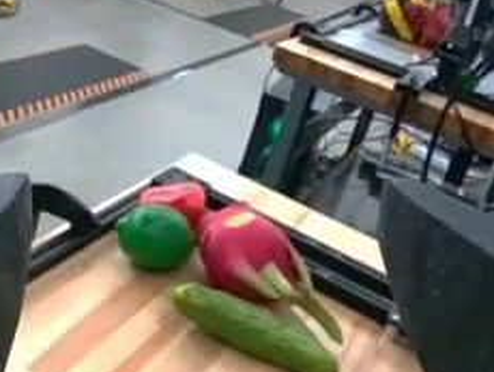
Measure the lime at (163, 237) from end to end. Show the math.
Physical size: about 7.7 cm
Edge pixels: (119, 237), (192, 237)
Size in pixels = 192 - 119 = 73 px
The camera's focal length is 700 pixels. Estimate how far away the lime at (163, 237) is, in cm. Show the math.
Distance = focal length * physical size / size in pixels = 700 * 7.7 / 73 = 73.8 cm
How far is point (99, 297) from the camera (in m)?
0.677
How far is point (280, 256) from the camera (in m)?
0.699
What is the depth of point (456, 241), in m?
0.084
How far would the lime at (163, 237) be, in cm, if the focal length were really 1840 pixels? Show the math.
Distance = focal length * physical size / size in pixels = 1840 * 7.7 / 73 = 194.1 cm
